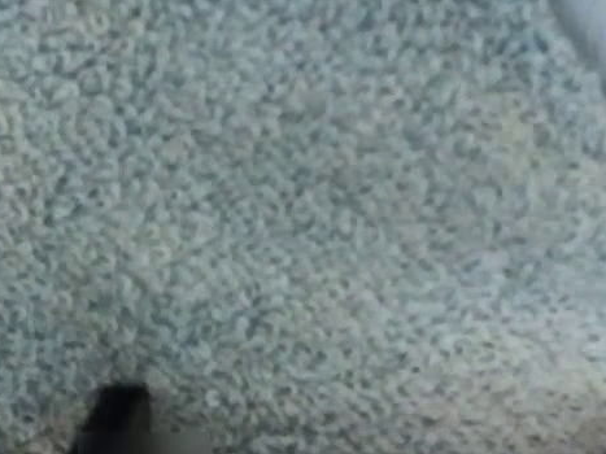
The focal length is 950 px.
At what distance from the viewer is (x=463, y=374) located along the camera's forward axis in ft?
0.52

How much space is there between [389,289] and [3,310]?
62 mm

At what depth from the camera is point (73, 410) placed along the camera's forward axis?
0.15 meters

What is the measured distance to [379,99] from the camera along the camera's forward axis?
0.478 ft

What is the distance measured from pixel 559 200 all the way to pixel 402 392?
3.9cm

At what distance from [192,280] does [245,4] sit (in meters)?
0.04

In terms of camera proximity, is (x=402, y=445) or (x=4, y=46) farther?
(x=402, y=445)

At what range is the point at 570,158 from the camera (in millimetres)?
151

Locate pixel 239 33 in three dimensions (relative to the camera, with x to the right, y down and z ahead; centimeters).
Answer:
(-1.0, -2.8, 14.1)

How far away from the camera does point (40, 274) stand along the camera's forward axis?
0.483 ft

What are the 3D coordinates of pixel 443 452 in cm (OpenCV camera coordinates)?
(2.4, 3.8, 16.1)

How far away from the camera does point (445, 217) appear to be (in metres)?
0.15

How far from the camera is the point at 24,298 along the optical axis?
148mm

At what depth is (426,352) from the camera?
0.16 m

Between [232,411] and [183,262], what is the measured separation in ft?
0.09

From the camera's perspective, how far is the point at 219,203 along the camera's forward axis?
148 mm

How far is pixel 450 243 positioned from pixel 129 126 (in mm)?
53

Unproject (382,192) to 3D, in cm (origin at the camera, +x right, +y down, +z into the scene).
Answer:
(1.2, -0.5, 15.0)

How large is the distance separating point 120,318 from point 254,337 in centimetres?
2.2
